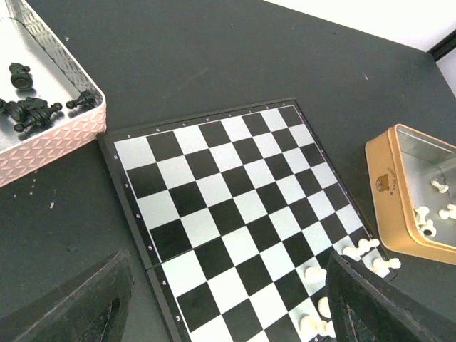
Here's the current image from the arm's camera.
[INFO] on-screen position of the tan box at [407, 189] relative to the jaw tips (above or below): above
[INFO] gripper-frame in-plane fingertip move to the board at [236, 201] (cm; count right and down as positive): [0.5, 8.9]
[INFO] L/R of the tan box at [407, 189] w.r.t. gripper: right
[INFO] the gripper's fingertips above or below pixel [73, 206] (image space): below
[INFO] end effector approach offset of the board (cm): 19.0
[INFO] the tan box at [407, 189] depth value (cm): 36.5
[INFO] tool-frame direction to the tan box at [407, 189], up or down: down
